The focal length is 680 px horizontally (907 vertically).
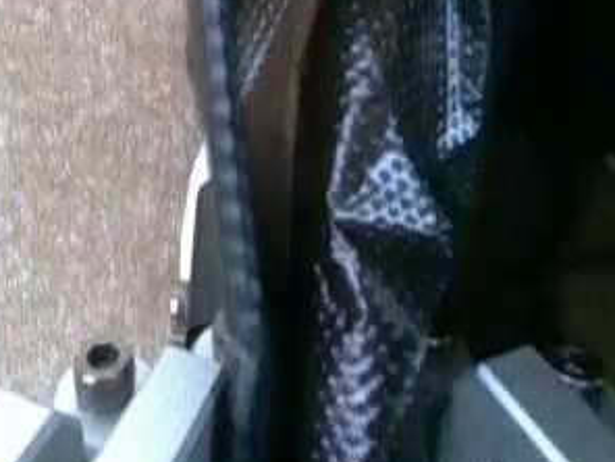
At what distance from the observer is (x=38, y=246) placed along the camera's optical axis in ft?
1.08

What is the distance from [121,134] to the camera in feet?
1.16

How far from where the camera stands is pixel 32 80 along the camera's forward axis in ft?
1.10

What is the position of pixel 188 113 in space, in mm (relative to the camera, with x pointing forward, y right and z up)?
(370, -67, 49)

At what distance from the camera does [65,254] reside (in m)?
0.33

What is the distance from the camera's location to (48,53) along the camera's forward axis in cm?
34.1

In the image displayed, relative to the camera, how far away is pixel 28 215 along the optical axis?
0.33 m

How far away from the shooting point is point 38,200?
1.084 feet

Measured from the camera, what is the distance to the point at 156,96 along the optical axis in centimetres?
36.3

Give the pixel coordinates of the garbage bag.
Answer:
(385,161)

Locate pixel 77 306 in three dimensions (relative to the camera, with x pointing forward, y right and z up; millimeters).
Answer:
(332, -116, -29)
